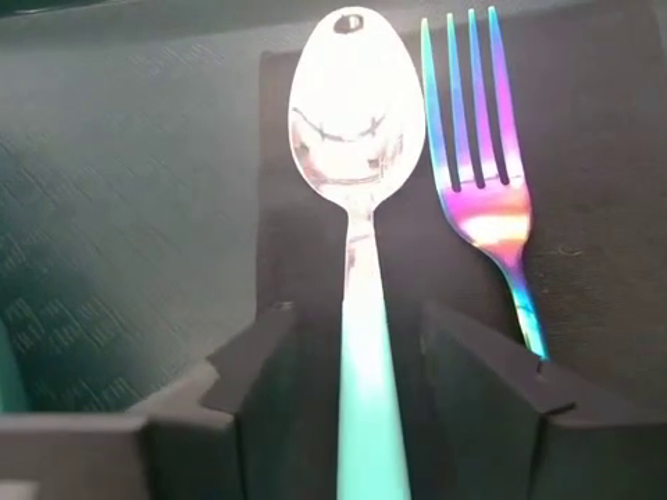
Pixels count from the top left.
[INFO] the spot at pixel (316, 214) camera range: 129 millimeters
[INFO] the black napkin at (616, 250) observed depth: 109 millimeters
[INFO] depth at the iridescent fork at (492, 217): 119 millimeters
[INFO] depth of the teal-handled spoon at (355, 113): 130 millimeters
